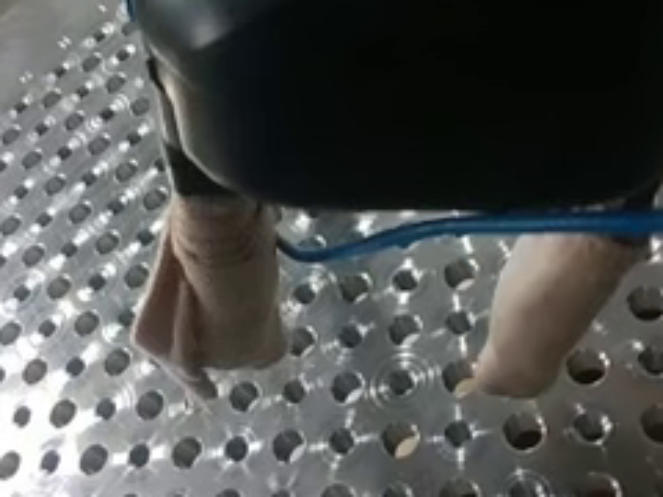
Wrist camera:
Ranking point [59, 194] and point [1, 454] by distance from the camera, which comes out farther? point [59, 194]
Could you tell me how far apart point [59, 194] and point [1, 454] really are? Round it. 0.09 metres
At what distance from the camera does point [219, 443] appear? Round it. 0.21 metres
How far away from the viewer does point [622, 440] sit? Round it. 0.17 metres
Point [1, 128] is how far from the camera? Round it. 0.32 metres
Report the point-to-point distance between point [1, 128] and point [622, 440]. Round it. 0.25 metres
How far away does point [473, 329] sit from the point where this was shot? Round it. 0.20 metres
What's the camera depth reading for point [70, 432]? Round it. 0.23 metres
